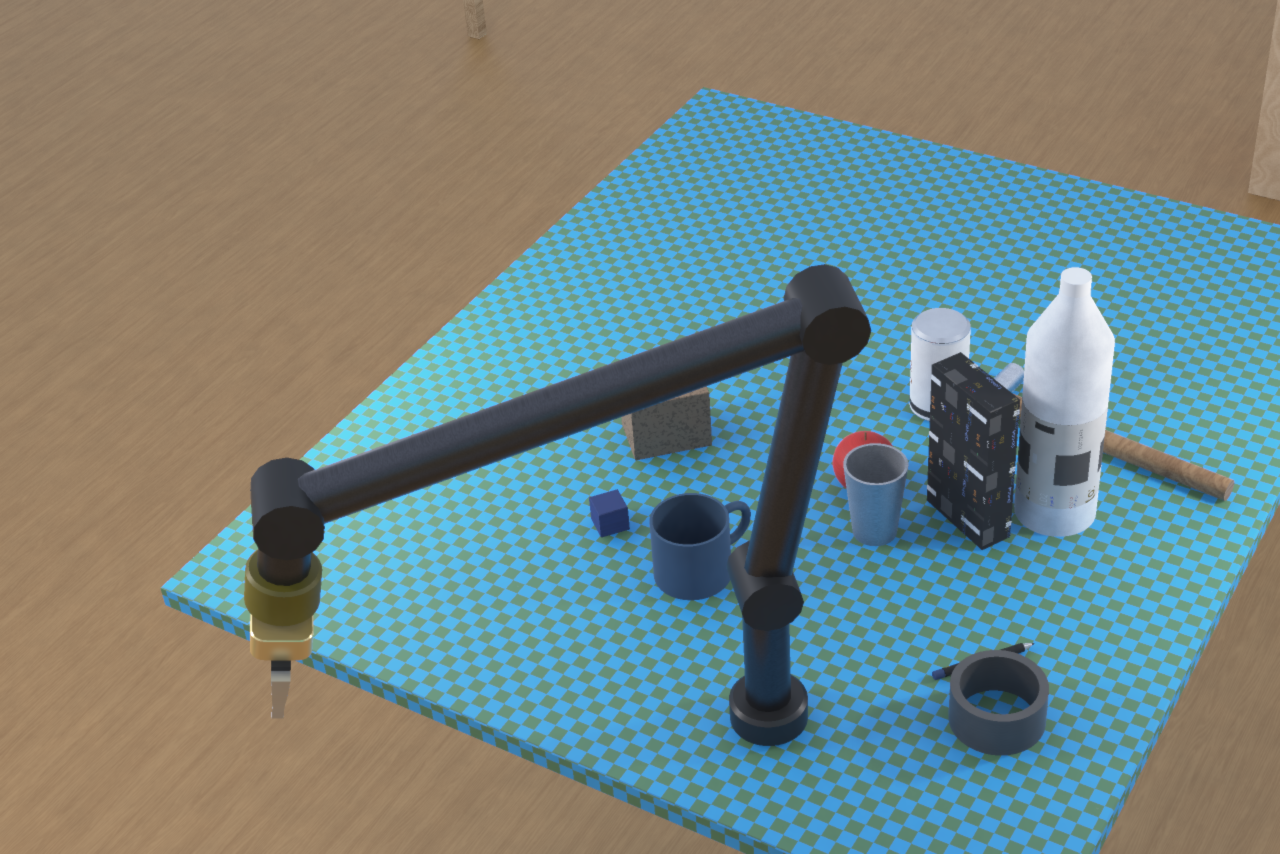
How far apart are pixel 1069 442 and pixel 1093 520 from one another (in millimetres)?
138

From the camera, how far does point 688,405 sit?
88.19 inches

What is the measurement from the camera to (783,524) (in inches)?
69.43

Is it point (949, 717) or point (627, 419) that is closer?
point (949, 717)

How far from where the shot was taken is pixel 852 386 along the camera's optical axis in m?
2.354

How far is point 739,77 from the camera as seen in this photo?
4804 mm

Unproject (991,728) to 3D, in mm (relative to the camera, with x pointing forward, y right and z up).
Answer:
(1875, 334, -286)

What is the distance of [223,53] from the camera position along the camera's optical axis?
5070 millimetres

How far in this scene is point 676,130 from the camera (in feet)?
9.316

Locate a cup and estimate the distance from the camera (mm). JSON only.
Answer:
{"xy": [875, 491], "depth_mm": 2074}

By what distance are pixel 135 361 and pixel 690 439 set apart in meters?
2.095

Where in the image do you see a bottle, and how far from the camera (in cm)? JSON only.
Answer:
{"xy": [1064, 411], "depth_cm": 202.1}

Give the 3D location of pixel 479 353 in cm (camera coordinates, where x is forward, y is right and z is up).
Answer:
(245.3, -19.9, 9.1)

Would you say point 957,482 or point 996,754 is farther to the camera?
point 957,482

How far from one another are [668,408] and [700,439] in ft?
0.212

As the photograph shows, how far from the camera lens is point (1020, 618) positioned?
6.685 ft

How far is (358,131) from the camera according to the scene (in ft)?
15.482

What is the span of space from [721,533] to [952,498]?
26.8 centimetres

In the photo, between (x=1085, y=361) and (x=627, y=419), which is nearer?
(x=1085, y=361)
